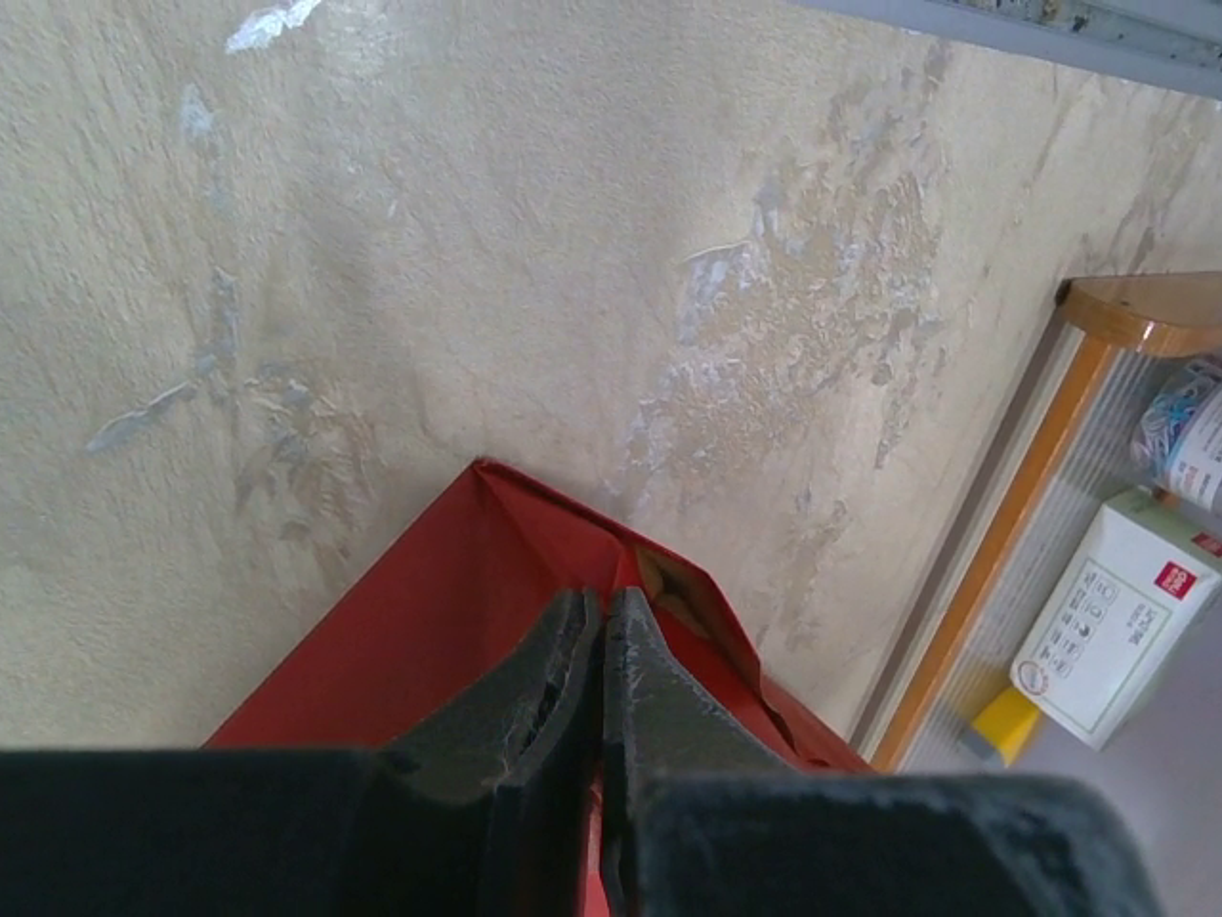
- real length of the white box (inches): 4.5
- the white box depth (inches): 14.0
